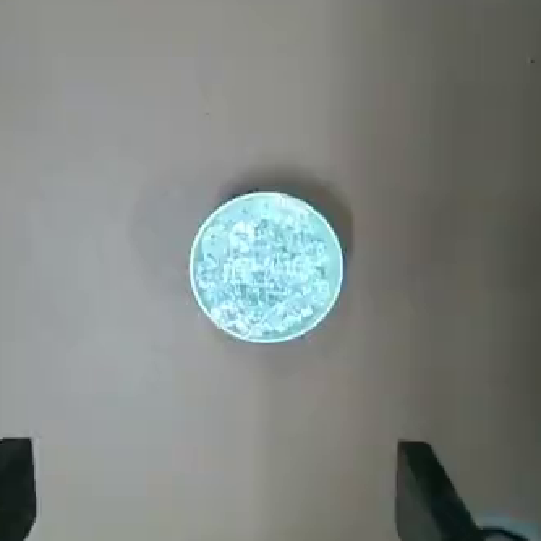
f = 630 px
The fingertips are 17.8 inches off the table.
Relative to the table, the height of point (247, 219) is 1.6 inches.
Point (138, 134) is 0.0 inches above the table.
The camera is 23.5 inches above the table.
